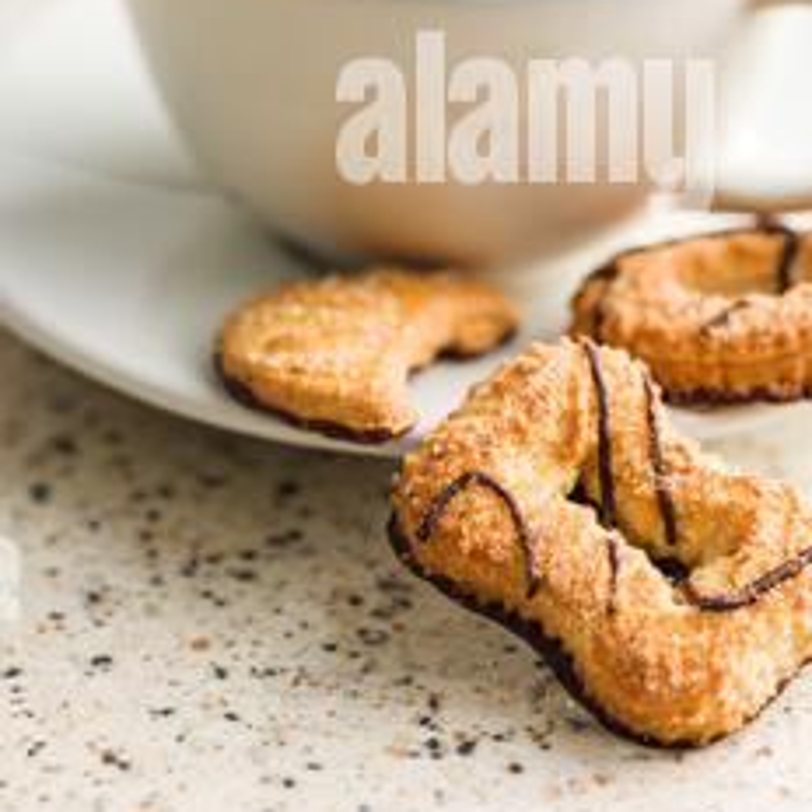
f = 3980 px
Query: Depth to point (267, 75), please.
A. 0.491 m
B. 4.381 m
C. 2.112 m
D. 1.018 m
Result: A.
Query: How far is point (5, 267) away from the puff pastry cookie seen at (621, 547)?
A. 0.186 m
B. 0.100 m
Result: B.
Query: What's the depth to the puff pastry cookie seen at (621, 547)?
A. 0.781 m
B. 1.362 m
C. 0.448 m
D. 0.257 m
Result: C.
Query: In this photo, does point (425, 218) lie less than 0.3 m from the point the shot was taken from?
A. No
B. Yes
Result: A.
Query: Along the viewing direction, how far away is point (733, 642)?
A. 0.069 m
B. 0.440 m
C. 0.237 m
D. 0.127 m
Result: B.
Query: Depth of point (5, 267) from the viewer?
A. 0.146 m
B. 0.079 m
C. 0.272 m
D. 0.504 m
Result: D.
